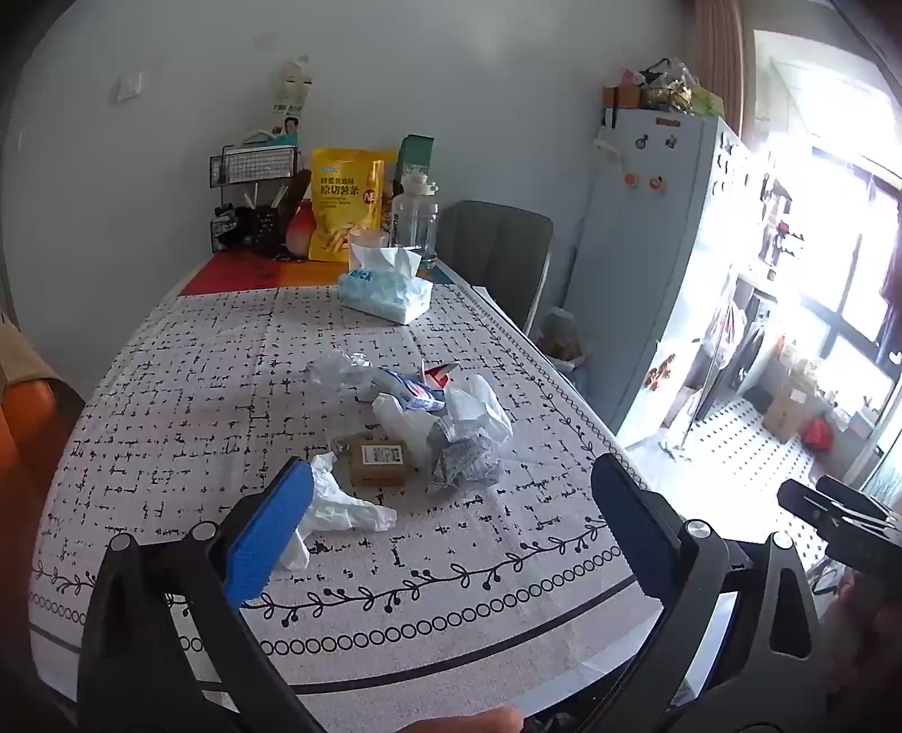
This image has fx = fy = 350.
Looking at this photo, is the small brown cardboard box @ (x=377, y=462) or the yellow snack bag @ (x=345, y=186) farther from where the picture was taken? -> the yellow snack bag
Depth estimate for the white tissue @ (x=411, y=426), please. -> approx. 29 cm
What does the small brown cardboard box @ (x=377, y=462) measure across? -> approx. 5 cm
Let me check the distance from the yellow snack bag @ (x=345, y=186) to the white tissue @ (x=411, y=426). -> approx. 68 cm
